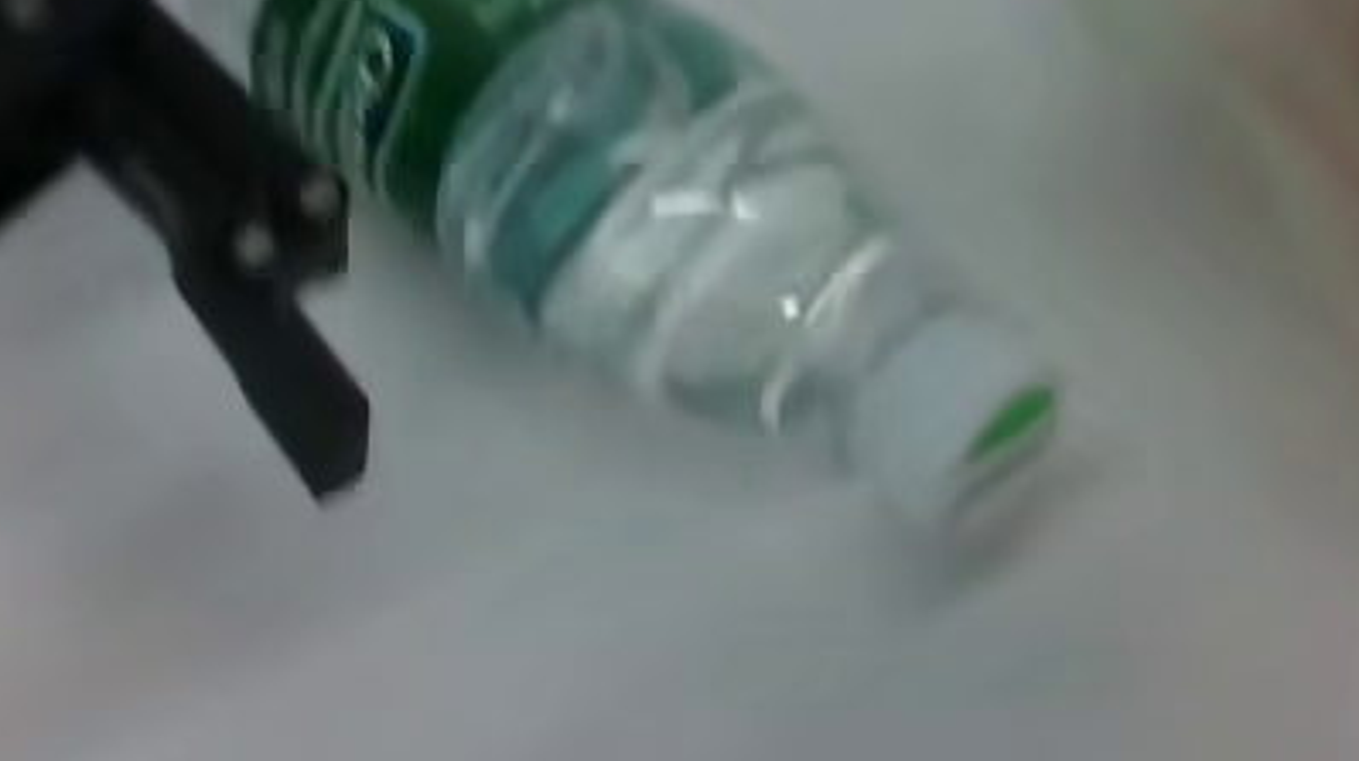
Which way do you tap the bottle near column 602, row 158, left or right in this view, to open the gap between it and the white cap near column 961, row 404?

Left.

At the same range, which of the bottle near column 602, row 158 or the white cap near column 961, row 404 would return fewer points to a depth camera?

The white cap.

A case fits the bottle near column 602, row 158 snugly. Would there be room to spare if the white cap near column 961, row 404 were put in it instead?

Yes.

If this image loads line by line from the bottom up, which of the white cap near column 961, row 404 or the bottle near column 602, row 158 appears on screen first?

The white cap.

Were the photo printed and hung upside down on a wall, which of the bottle near column 602, row 158 or the white cap near column 961, row 404 would be seen nearer the floor?

The bottle.

Which way, left or right in the camera view, would the bottle near column 602, row 158 need to slide to close the horizontal gap with the white cap near column 961, row 404?

Right.

